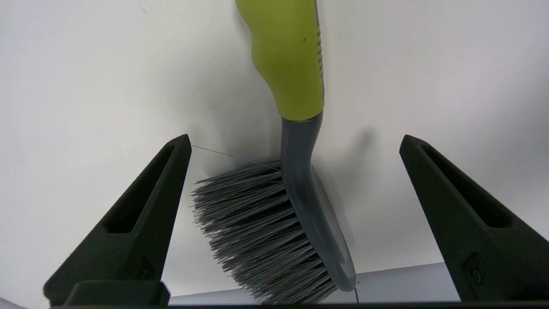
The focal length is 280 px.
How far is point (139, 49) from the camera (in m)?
0.131
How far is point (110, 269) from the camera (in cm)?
6.3
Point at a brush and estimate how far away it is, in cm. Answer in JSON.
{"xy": [266, 218], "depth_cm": 15.8}
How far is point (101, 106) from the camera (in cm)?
15.2
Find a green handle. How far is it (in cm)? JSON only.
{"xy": [281, 19], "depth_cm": 9.4}
